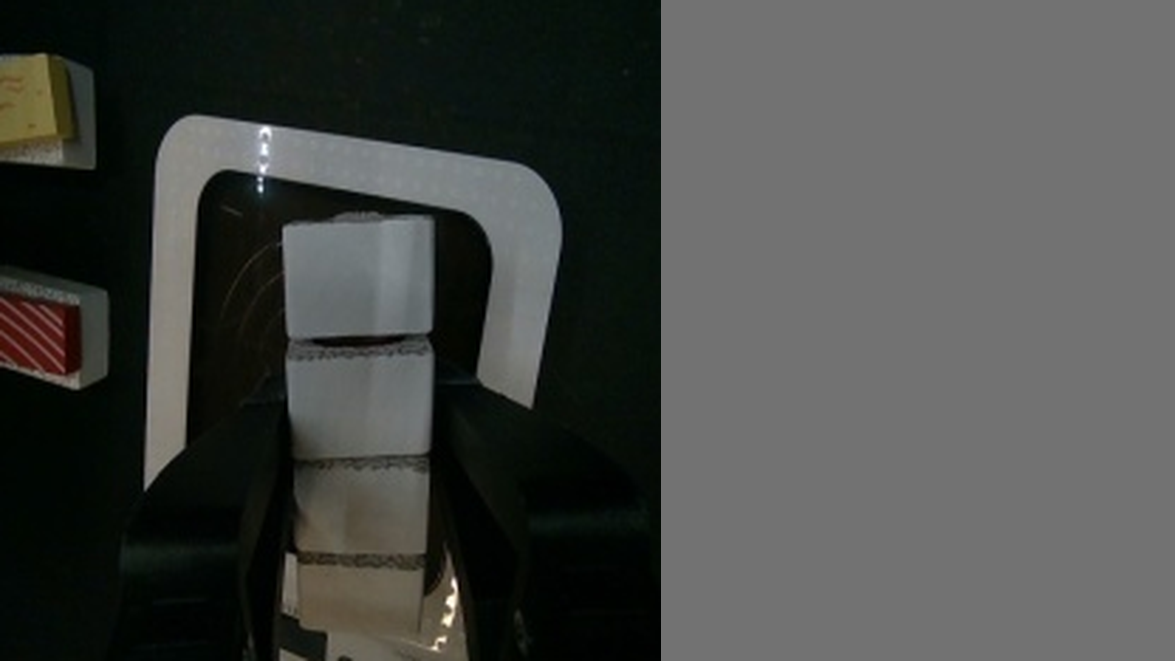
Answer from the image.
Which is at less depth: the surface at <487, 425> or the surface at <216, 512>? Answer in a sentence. Of the surface at <487, 425> and the surface at <216, 512>, the shallower in depth is the surface at <216, 512>.
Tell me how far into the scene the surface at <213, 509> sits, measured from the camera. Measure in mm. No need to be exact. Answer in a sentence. From where the picture was taken, the surface at <213, 509> is about 75 mm away.
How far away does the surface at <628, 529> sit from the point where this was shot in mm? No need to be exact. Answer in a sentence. The distance from the camera to the surface at <628, 529> comes out to 72 mm.
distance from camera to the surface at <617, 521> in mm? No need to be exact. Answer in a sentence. The distance between the lens and the surface at <617, 521> is 72 mm.
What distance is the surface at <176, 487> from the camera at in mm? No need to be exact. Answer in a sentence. The camera sees the surface at <176, 487> at a depth of 80 mm.
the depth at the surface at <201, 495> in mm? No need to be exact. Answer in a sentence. The range from the camera to the surface at <201, 495> is 79 mm.
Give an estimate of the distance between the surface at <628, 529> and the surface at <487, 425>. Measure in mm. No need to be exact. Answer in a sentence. The vector from the surface at <628, 529> to the surface at <487, 425> has a length of 29 mm.
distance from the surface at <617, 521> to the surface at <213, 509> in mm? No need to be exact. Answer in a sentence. In the real scene, the surface at <617, 521> and the surface at <213, 509> are separated by 67 mm, point to point.
